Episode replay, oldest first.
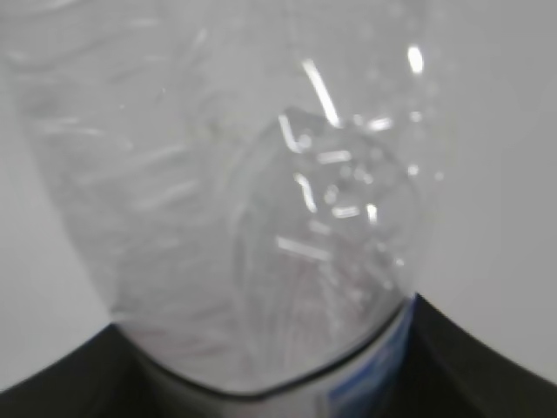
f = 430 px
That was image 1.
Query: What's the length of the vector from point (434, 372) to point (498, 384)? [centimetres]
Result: 1.0 centimeters
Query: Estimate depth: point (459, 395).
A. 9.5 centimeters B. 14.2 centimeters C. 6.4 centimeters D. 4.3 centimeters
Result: C
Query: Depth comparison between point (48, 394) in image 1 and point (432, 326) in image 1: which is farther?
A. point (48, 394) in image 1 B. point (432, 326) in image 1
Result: B
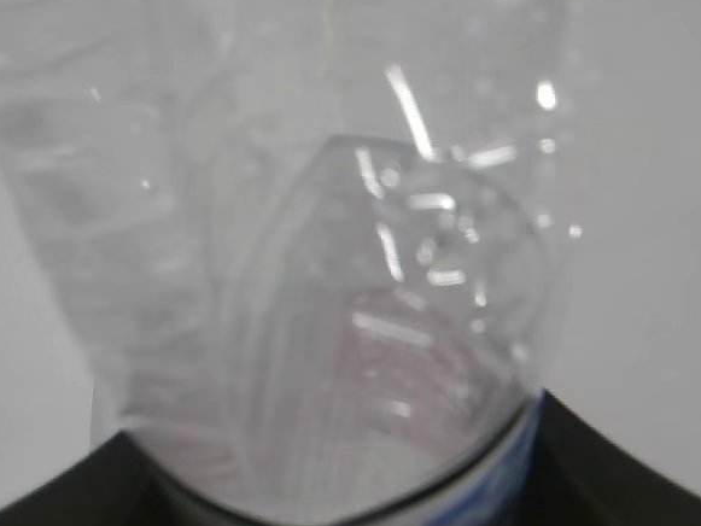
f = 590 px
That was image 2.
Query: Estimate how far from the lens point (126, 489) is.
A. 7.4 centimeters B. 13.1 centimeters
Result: A
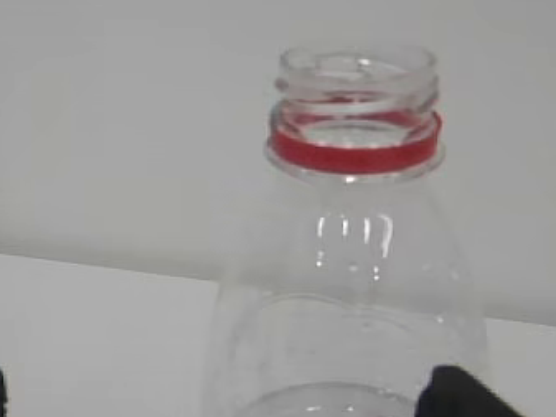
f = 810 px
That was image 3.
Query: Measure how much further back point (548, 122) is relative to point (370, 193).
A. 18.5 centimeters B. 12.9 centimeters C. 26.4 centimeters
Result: C
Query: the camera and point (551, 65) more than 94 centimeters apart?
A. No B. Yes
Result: A
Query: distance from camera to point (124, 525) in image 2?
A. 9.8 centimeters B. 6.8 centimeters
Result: B
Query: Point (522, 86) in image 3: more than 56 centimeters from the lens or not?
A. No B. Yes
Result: A
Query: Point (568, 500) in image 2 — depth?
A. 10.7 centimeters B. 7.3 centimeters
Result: B
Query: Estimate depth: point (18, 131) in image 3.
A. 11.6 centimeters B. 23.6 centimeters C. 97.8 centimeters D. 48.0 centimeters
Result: D
